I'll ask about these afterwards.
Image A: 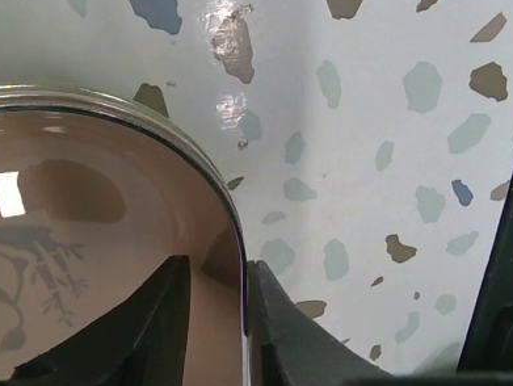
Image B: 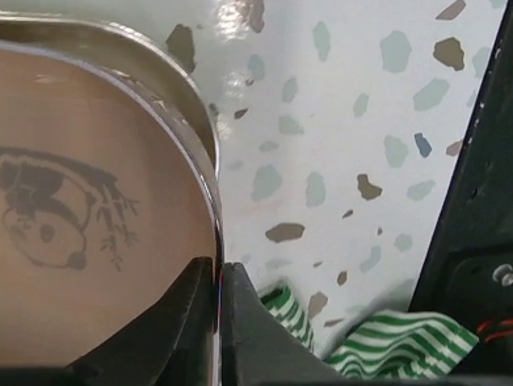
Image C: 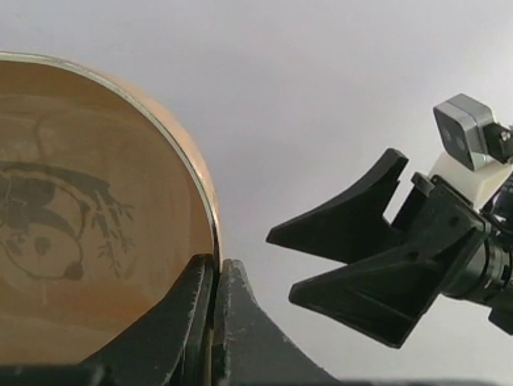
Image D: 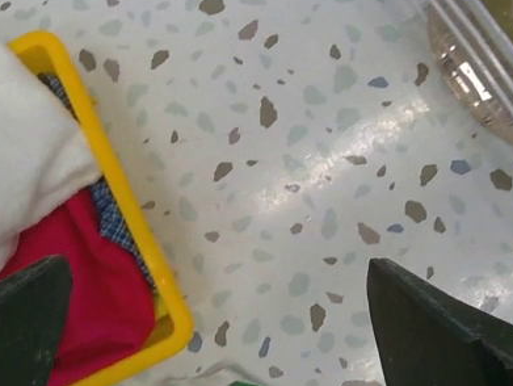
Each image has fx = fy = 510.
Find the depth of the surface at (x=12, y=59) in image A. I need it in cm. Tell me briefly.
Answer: 13.3 cm.
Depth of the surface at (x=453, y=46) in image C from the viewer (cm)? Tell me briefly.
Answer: Somewhere near 56.9 cm.
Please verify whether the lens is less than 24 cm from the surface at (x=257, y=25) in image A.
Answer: yes
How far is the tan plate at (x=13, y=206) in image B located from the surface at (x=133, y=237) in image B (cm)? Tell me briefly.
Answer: I'd say 5.1 cm.
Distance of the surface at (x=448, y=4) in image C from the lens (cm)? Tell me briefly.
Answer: Looks like 54.9 cm.
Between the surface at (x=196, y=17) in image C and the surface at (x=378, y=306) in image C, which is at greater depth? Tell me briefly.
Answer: Looks like the surface at (x=196, y=17) in image C.
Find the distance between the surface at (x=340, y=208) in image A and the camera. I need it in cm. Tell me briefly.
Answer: About 19.3 cm from the camera.
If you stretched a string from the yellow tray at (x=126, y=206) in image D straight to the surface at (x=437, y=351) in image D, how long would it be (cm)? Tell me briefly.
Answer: roughly 27.4 cm
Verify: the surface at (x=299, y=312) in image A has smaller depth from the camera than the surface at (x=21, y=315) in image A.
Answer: yes
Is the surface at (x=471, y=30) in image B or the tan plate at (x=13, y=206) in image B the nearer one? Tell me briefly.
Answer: The tan plate at (x=13, y=206) in image B, by the look of it.
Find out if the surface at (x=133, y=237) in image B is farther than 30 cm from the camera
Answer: no
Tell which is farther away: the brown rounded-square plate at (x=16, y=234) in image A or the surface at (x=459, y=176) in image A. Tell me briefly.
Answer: The surface at (x=459, y=176) in image A is further away.
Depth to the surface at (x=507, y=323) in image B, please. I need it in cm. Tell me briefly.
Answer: Maybe 34.9 cm.
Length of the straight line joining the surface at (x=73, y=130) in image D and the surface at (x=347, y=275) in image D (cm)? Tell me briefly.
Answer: roughly 22.6 cm
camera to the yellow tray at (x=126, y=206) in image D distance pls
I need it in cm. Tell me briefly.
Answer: Looks like 34.3 cm.
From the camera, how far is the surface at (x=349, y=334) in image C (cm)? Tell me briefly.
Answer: That's 72.2 cm.
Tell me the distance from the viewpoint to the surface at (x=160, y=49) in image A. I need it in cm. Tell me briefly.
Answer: Maybe 14.3 cm.
